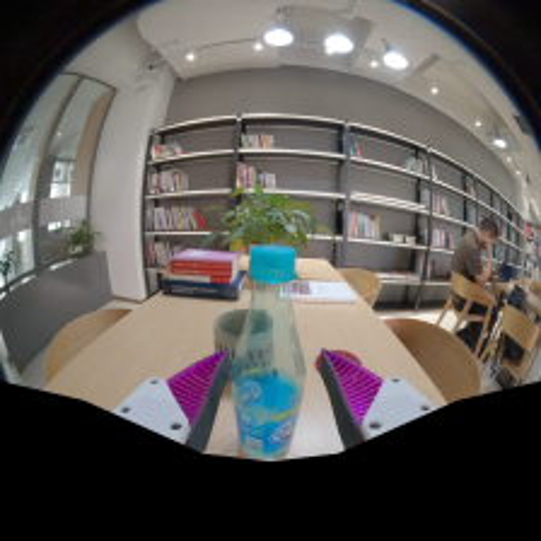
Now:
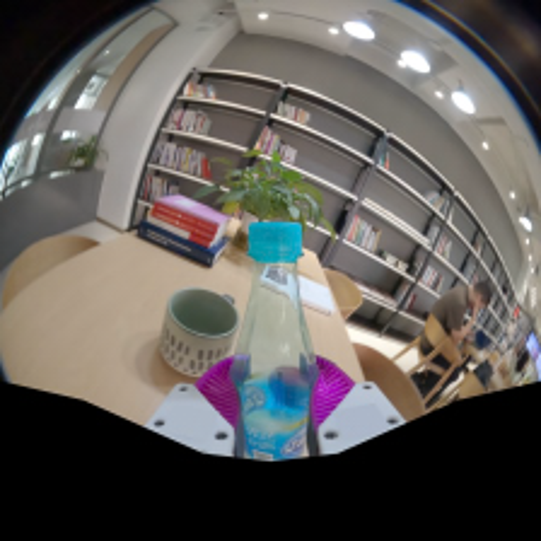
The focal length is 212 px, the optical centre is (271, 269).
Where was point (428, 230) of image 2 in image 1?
[420, 196]
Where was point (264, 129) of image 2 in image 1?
[238, 165]
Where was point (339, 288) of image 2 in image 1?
[358, 281]
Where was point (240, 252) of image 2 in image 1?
[255, 281]
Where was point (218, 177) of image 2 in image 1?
[215, 224]
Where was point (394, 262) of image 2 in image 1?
[402, 239]
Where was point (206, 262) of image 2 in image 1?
[232, 296]
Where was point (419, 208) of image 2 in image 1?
[403, 180]
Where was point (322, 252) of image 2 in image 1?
[334, 257]
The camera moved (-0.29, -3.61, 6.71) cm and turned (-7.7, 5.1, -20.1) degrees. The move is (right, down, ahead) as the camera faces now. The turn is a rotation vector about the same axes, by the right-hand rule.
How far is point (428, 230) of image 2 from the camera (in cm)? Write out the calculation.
Same point in image 1: (420, 196)
Lens distortion: too large to triangulate
Depth ~ 201.8 cm
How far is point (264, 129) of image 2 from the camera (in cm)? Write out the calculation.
Same point in image 1: (238, 165)
Lens distortion: too large to triangulate
Depth ~ 165.0 cm
